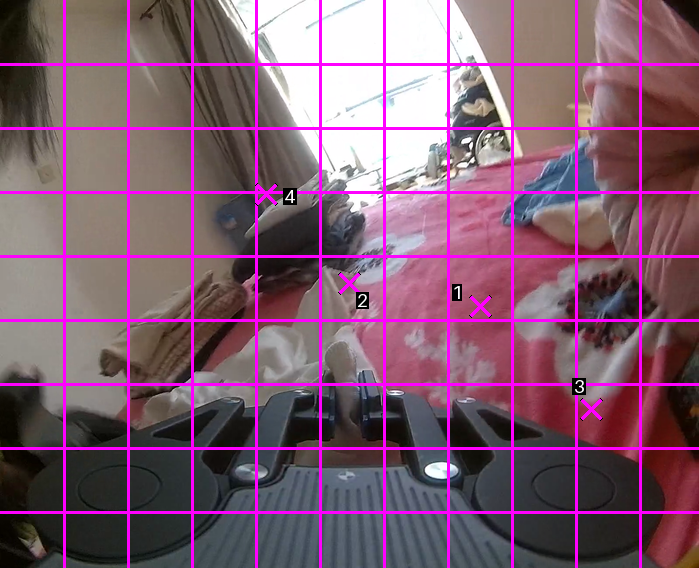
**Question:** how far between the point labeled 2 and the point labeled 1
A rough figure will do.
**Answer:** distance from the point labeled 2 to the point labeled 1 is roughly 0.29 m

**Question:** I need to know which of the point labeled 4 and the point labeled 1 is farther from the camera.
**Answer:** Of the two, the point labeled 4 and the point labeled 1, the farther is the point labeled 4.

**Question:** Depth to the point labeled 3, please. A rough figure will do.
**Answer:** The image puts the point labeled 3 at a depth of 0.20 m.

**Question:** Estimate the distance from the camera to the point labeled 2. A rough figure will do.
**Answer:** The estimated depth of the point labeled 2 from the camera is 0.63 m.

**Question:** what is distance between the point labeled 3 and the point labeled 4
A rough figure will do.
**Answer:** A string stretched from the point labeled 3 to the point labeled 4 would measure 2.32 m.

